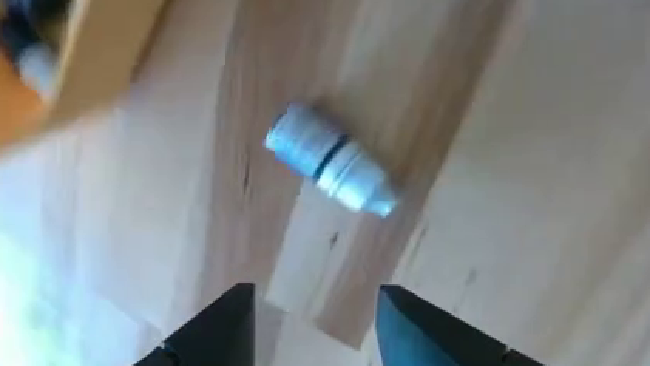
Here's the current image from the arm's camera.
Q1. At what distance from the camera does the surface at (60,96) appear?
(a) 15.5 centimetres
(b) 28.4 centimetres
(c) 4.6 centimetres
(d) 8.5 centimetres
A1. (a) 15.5 centimetres

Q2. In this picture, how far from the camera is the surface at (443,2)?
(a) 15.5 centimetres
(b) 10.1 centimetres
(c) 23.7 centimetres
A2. (a) 15.5 centimetres

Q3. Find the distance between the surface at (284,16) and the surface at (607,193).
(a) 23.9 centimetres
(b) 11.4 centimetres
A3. (b) 11.4 centimetres

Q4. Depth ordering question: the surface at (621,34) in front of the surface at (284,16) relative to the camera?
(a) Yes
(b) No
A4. (a) Yes

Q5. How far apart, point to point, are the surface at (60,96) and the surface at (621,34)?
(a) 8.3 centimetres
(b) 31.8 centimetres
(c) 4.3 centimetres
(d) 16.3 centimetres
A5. (d) 16.3 centimetres

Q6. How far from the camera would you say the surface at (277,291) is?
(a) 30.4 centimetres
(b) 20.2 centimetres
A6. (b) 20.2 centimetres

